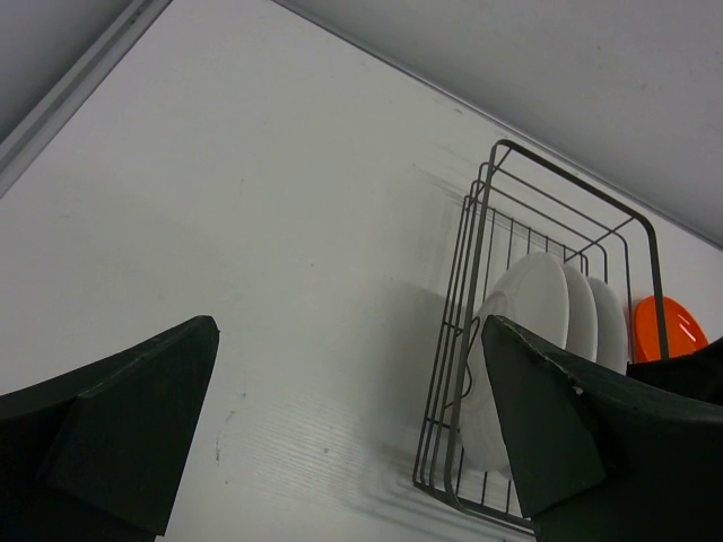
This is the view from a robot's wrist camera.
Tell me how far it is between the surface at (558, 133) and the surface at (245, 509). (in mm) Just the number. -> 708
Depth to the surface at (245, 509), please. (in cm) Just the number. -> 35.6
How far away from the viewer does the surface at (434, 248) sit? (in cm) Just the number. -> 53.8
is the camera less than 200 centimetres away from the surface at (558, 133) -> Yep
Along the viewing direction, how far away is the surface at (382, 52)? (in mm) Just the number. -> 656
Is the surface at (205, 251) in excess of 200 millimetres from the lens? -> Yep
